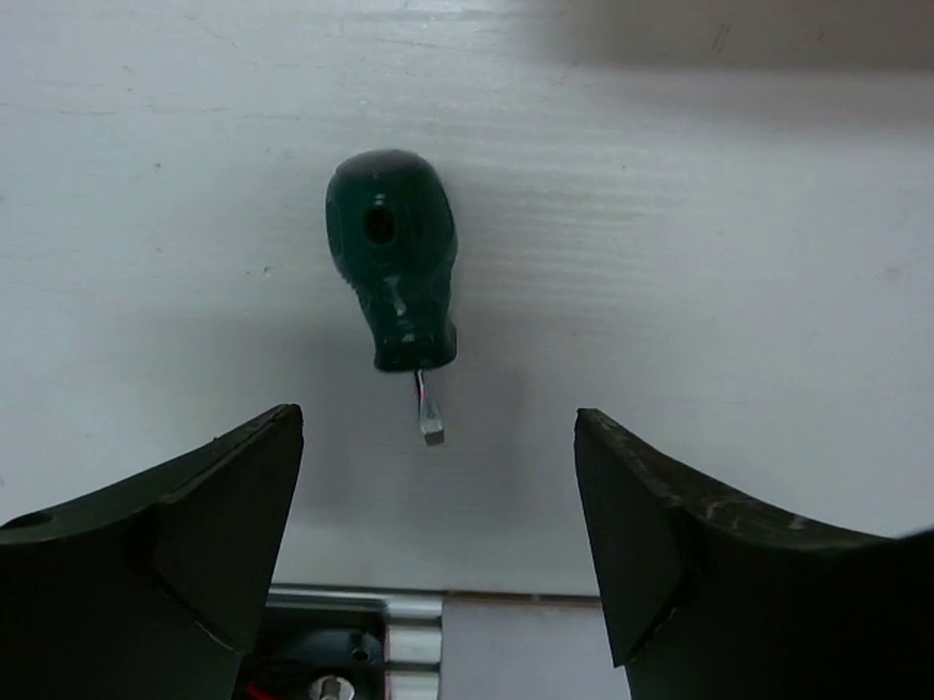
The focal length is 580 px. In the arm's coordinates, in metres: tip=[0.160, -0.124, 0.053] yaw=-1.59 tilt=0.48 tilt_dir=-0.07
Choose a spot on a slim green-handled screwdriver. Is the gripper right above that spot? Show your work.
Slim green-handled screwdriver: pixel (390, 222)
Spot straight below the gripper: (436, 355)
Gap right in the picture ≈ -0.010 m
Gap up in the picture ≈ 0.050 m
Picture right, in the arm's axes = (cos(yaw), sin(yaw)) = (cos(-1.59), sin(-1.59)) = (-0.019, -1.000)
Picture up, in the arm's axes = (-sin(yaw), cos(yaw)) = (1.000, -0.019)
Move = gap right × picture right + gap up × picture up = -0.010 × (-0.019, -1.000) + 0.050 × (1.000, -0.019) = (0.050, 0.009) m
Target = tip + move = (0.160, -0.124) + (0.050, 0.009) = (0.210, -0.115) m
Distance to move = √(0.050² + 0.009²) = 0.051 m
Lined up (within 0.02 m)? 0.051 ≥ 0.02, so no
